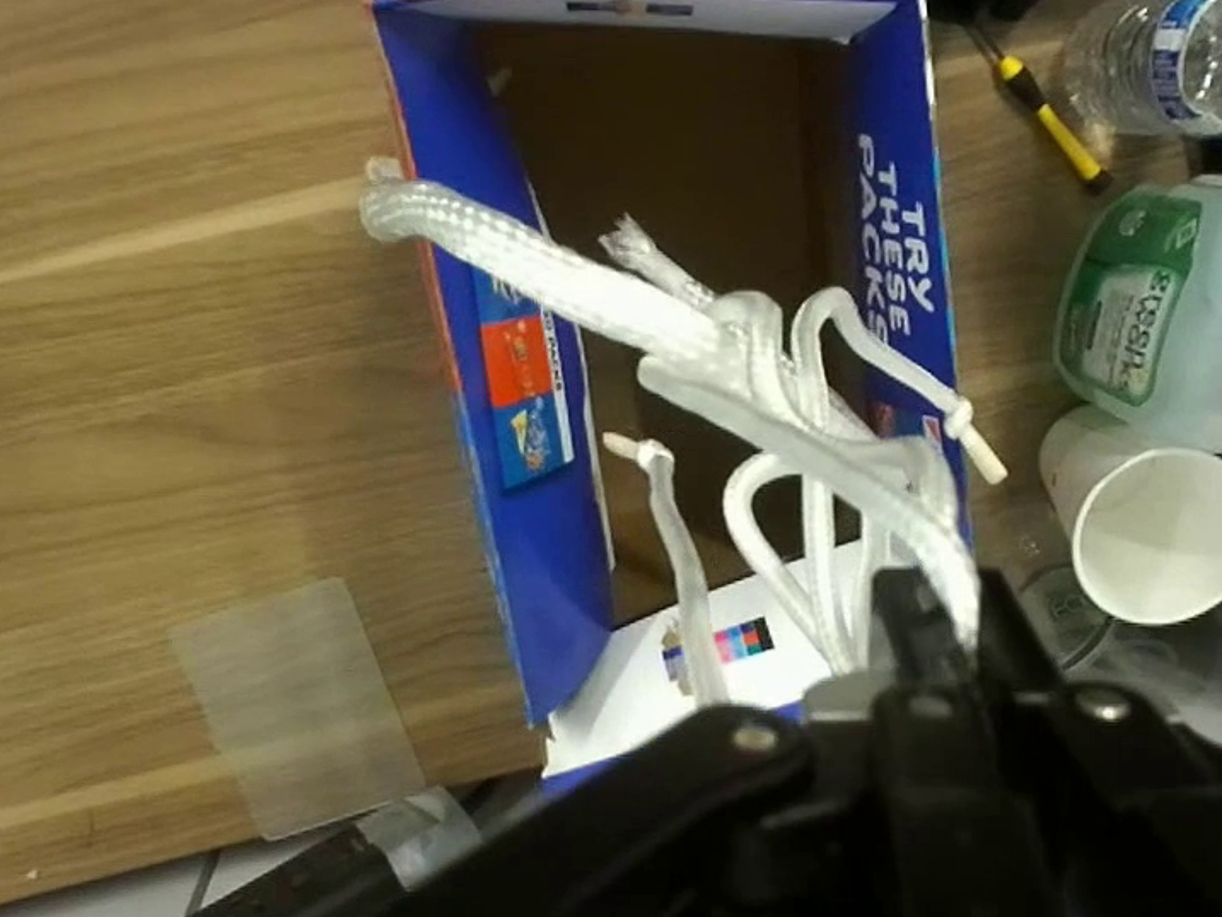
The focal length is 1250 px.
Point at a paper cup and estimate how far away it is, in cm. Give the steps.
Position in the image: (1156, 502)
Edges: (1106, 612), (1171, 447)
Size in pixels = sqrt((1171 - 1106)**2 + (612 - 447)**2) = 177 px
Actual size ~ 8.5 cm
Depth = focal length * actual size / size in pixels = 1250 * 8.5 / 177 = 60.0 cm
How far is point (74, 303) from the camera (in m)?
0.591
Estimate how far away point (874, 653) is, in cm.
15.2
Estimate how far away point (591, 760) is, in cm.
45.1
